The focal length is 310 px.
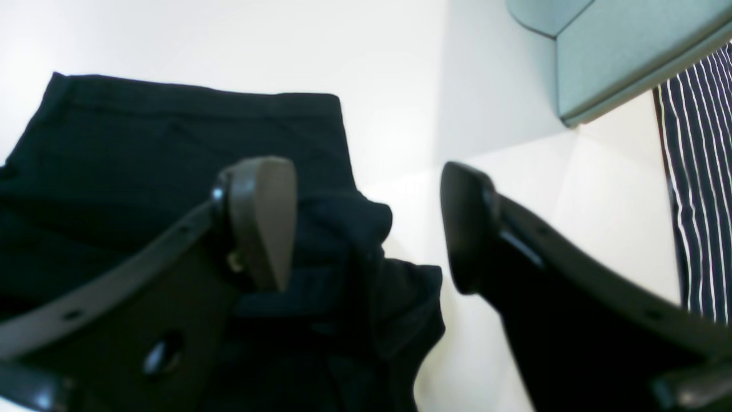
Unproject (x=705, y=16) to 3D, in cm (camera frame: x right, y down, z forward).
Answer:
(22.7, -12.8, 20.4)

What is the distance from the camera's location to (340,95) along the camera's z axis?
0.249 metres

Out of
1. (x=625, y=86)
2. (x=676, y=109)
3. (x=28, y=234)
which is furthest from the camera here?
(x=676, y=109)

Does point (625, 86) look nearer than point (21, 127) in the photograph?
No

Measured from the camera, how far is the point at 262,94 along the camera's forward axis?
0.228 m

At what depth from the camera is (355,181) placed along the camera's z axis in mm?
235

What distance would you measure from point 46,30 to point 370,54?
0.224 meters

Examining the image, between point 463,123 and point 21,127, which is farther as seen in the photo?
point 463,123

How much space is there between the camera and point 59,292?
0.546 ft

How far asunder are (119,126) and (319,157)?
12.8 centimetres

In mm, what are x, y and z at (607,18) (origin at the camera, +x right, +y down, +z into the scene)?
(216, -170, 278)

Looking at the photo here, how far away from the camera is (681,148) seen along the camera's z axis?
0.361 m

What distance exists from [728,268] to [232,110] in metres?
0.515

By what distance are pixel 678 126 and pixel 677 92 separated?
55 millimetres

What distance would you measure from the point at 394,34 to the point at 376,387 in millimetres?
282

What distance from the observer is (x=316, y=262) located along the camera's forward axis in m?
0.198

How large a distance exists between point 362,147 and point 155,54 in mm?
158

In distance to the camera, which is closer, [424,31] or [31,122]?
[31,122]

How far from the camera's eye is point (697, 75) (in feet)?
1.377

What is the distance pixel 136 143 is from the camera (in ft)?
0.649

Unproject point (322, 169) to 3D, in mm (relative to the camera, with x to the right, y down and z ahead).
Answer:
(-33, -27, 227)

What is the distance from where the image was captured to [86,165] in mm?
186

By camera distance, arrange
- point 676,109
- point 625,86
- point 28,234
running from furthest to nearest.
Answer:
point 676,109
point 625,86
point 28,234
